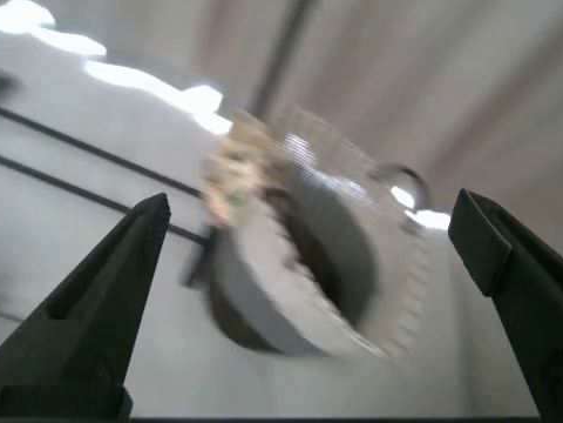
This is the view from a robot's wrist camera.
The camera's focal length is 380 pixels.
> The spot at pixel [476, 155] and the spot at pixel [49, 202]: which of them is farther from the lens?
The spot at pixel [476, 155]
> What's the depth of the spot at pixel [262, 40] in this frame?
1.025 meters
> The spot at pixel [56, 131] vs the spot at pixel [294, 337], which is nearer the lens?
The spot at pixel [294, 337]
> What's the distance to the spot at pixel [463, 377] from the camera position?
1.187 meters
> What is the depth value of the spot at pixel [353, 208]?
0.910 meters
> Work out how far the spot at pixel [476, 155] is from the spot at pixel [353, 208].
0.529 meters
